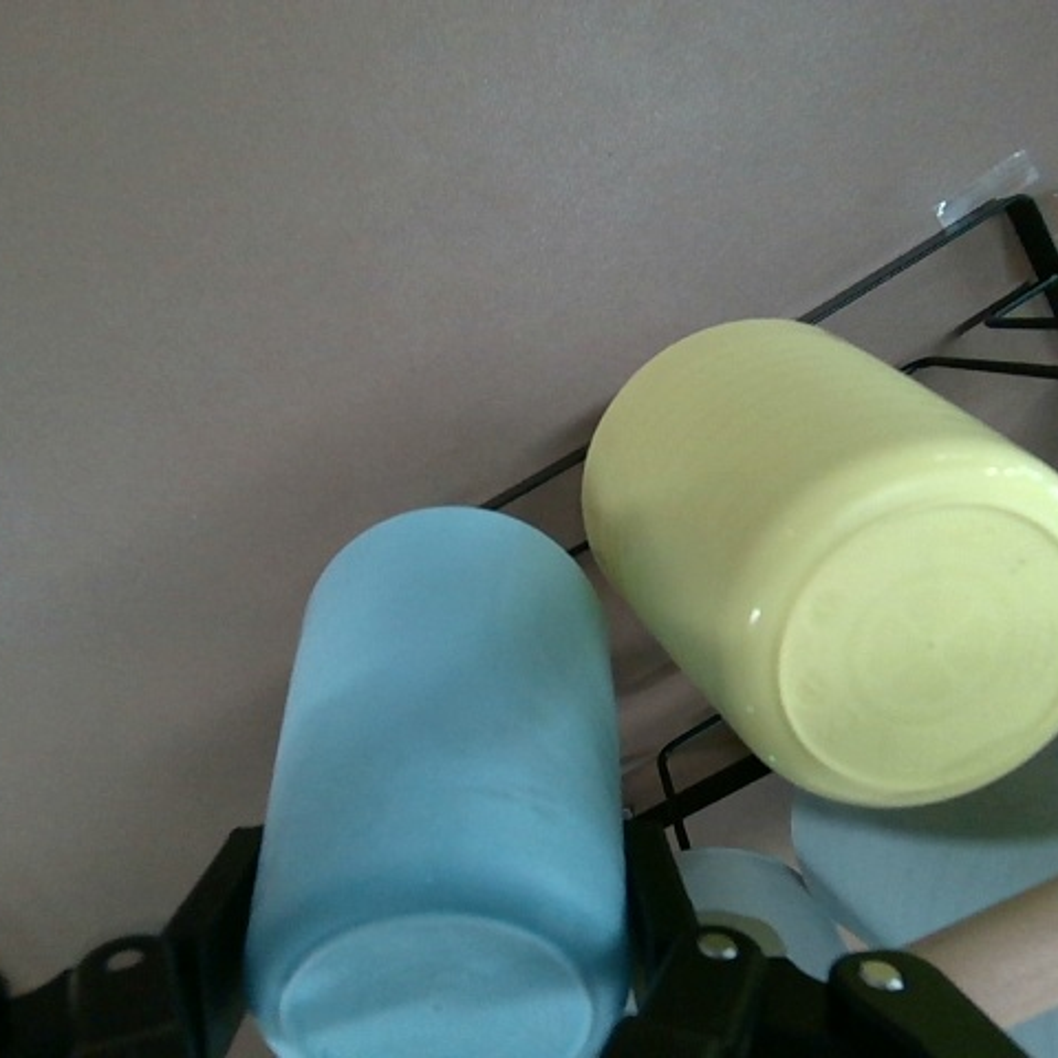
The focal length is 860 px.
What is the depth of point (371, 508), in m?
0.280
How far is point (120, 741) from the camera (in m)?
0.303
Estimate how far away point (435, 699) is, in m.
0.137
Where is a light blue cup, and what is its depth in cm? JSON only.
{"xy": [439, 909], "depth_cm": 11.3}
